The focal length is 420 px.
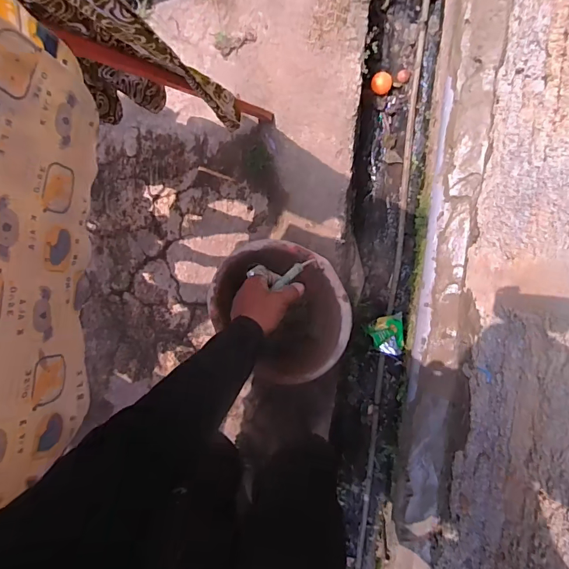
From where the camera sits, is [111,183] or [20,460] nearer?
[20,460]

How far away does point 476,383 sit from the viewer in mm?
923

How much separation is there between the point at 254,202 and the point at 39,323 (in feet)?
2.83

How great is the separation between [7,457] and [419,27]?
4.589 feet

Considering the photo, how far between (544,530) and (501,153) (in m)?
0.69

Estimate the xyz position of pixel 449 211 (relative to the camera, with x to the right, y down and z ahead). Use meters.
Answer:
(0.410, -0.181, 1.054)

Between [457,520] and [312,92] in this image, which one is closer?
[457,520]

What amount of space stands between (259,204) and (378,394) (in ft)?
2.39

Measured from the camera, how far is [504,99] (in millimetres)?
892

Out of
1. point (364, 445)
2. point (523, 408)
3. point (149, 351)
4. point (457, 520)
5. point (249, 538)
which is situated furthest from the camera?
point (364, 445)

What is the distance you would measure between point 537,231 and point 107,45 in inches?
29.83

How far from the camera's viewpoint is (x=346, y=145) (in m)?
1.16

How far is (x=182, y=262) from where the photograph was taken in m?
1.24

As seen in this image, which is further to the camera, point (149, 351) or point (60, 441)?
point (149, 351)

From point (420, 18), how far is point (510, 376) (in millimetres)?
1052

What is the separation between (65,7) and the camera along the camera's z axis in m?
0.57

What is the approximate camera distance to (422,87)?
4.114 ft

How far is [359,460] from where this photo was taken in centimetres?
145.2

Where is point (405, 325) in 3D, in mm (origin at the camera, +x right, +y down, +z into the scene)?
(383, 128, 1340)

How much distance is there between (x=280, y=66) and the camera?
1.16m

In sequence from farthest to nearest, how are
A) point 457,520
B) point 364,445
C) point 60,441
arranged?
point 364,445
point 457,520
point 60,441

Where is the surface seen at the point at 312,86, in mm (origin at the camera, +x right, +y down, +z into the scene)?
(77, -538, 1153)

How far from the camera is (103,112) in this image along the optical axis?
0.93 metres
